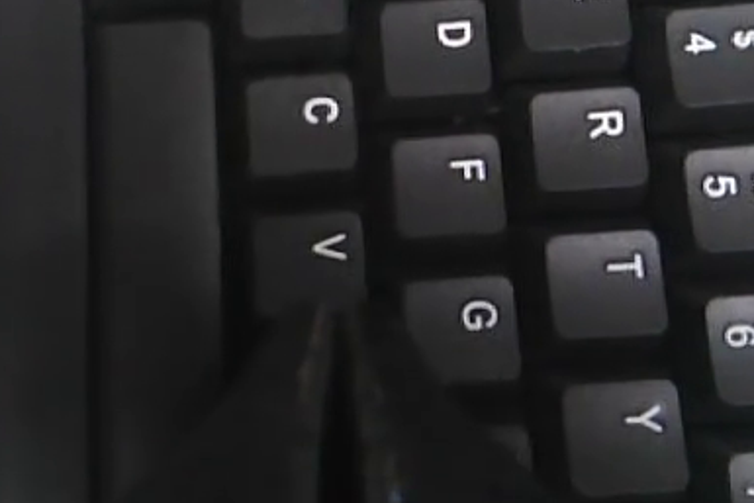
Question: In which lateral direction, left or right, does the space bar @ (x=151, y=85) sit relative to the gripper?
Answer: left

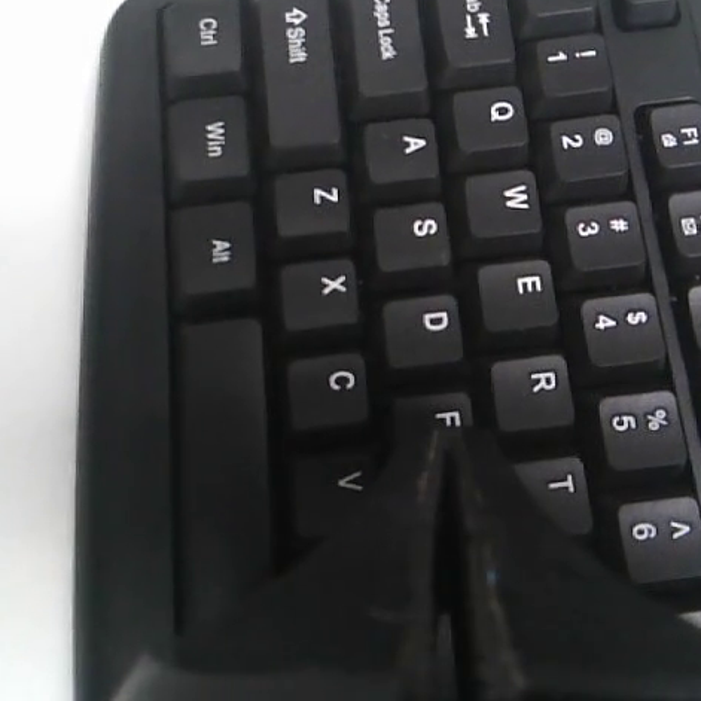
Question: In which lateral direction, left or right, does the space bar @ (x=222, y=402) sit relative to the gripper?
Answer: left

